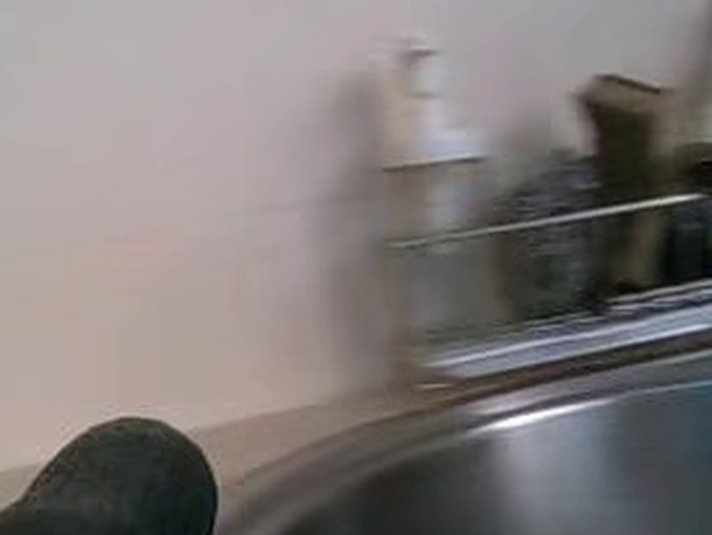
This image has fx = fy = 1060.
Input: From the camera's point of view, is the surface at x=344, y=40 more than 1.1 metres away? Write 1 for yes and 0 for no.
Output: 0
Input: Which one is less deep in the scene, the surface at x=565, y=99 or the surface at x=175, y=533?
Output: surface at x=175, y=533
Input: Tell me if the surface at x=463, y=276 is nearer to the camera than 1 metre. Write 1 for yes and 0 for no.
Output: 1
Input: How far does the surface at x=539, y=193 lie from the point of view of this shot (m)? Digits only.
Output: 0.551
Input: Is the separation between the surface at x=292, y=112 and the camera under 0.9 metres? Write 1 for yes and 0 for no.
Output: 1
